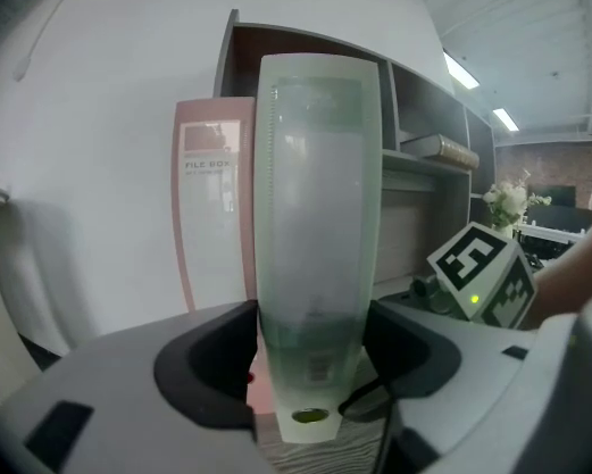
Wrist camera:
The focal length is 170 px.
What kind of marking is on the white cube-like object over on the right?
It has black and white square patterns that look like fiducial markers.
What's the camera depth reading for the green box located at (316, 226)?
0.065 m
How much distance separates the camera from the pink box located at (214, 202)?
0.104 m
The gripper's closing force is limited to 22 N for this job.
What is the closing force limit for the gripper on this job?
The closing force limit is 22 N.
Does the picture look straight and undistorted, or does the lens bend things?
The lens bends things, with a wide-angle, fisheye-like distortion that curves straight edges such as the shelf top.
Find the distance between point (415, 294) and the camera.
0.151 m
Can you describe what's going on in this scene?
A gripper with dark fingers is positioned around a pale green file box, with a pink file box standing beside it. Behind them is a grey shelf unit against a white wall, and on the right there are white flowers and a cube with black and white markers.
